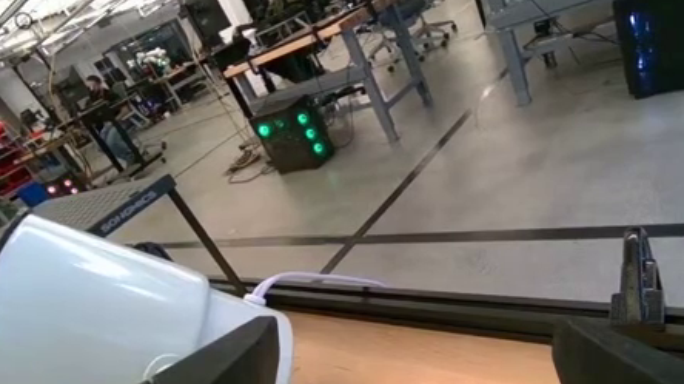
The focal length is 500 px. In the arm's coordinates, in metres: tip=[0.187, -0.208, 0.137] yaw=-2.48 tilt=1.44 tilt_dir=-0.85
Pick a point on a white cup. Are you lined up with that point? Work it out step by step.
White cup: at (102, 349)
Spot straight below the gripper: below the picture
Offset right in the picture ≈ -0.152 m
Offset up in the picture ≈ 0.087 m
Picture right, in the arm's axes = (cos(yaw), sin(yaw)) = (cos(-2.48), sin(-2.48)) = (-0.789, -0.614)
Picture up, in the arm's axes = (-sin(yaw), cos(yaw)) = (0.614, -0.789)
Move = offset right × picture right + offset up × picture up = -0.152 × (-0.789, -0.614) + 0.087 × (0.614, -0.789) = (0.173, 0.025) m
New position = tip + move = (0.187, -0.208) + (0.173, 0.025) = (0.360, -0.183) m
Distance to move = √(0.173² + 0.025²) = 0.175 m
Lined up (within 0.02 m)? 0.175 ≥ 0.02, so no
